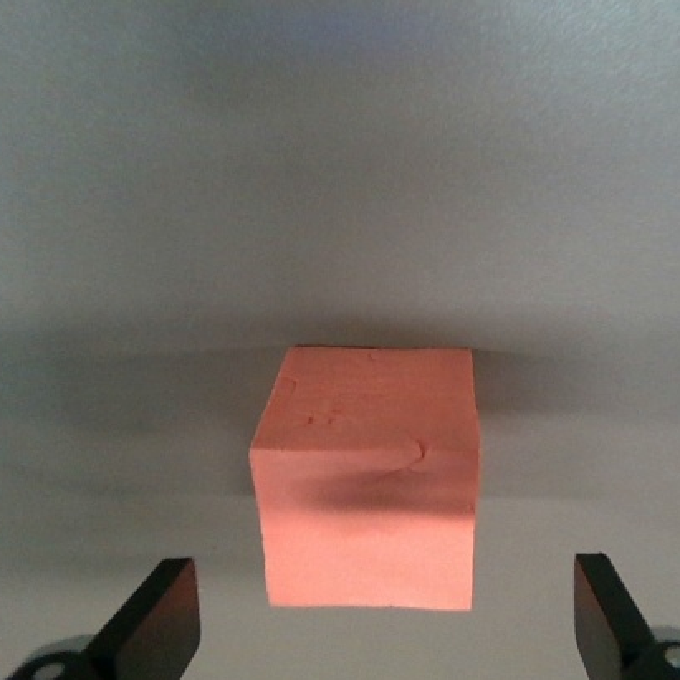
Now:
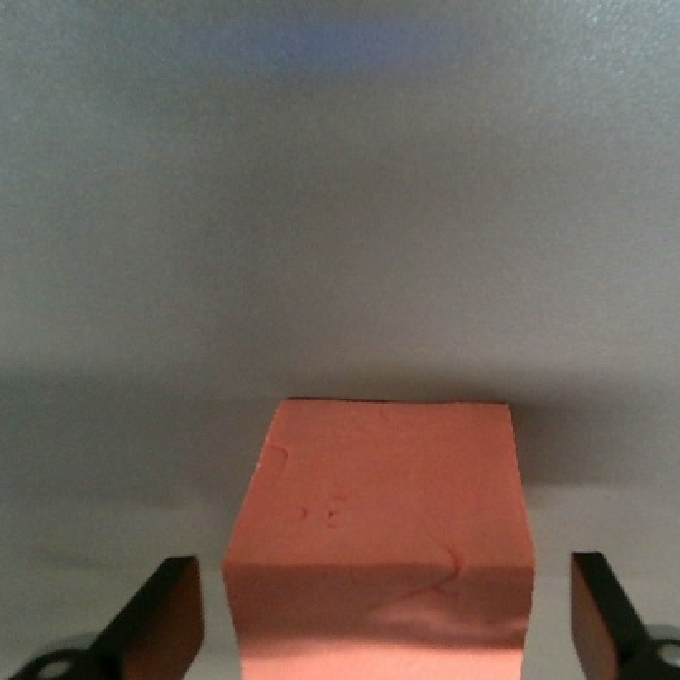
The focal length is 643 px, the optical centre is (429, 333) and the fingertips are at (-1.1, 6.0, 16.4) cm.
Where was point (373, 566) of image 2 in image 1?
[362, 455]
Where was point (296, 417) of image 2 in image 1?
[302, 359]
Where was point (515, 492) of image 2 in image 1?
[470, 406]
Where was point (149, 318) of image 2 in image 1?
[185, 281]
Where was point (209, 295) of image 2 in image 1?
[233, 262]
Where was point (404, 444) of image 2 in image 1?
[387, 377]
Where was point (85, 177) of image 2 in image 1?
[140, 168]
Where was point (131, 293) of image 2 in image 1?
[172, 261]
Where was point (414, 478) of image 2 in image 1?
[394, 400]
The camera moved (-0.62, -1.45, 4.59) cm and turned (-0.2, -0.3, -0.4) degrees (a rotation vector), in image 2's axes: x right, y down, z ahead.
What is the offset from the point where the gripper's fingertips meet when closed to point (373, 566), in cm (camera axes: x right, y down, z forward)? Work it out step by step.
In image 1: (362, 455)
Lens distortion: small
Without the rotation = (362, 455) rotated by (0.2, 0.3, 0.4) degrees = (365, 452)
Parallax in y = 452 − 566 = -114 px
Pixels from centre = 452 − 333 = 119 px
Depth = (focal length × move down − pixels from centre × move ahead) ÷ parallax = (643 × (-1.45) − 119 × 4.59) ÷ (-114) = (-932.35 − 546.21) ÷ (-114) = -1478.56 ÷ (-114) = 13.0 cm
Right of the camera = (x − centre x) × depth ÷ focal length = (373 − 429) × 13.0 ÷ 643 = -1.1 cm
Down from the camera = (y − centre y) × depth ÷ focal length = (566 − 333) × 13.0 ÷ 643 = 4.7 cm
Offset = (right, down, depth) − fingertips = (-1.1, 4.7, 13.0) − (-1.1, 6.0, 16.4) = (0.0, -1.3, -3.4) cm
Between the fingers? maybe
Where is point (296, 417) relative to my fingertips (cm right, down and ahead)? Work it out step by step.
In image 1: (302, 359)
Lens distortion: small
Without the rotation = (302, 359) rotated by (0.2, 0.3, 0.4) degrees = (305, 356)
Parallax in y = 356 − 417 = -61 px
Pixels from centre = 356 − 333 = 23 px
Depth = (focal length × move down − pixels from centre × move ahead) ÷ parallax = (643 × (-1.45) − 23 × 4.59) ÷ (-61) = (-932.35 − 105.57) ÷ (-61) = -1037.92 ÷ (-61) = 17.0 cm
Right of the camera = (x − centre x) × depth ÷ focal length = (296 − 429) × 17.0 ÷ 643 = -3.5 cm
Down from the camera = (y − centre y) × depth ÷ focal length = (417 − 333) × 17.0 ÷ 643 = 2.2 cm
Offset = (right, down, depth) − fingertips = (-3.5, 2.2, 17.0) − (-1.1, 6.0, 16.4) = (-2.4, -3.8, 0.6) cm
Between the fingers? no
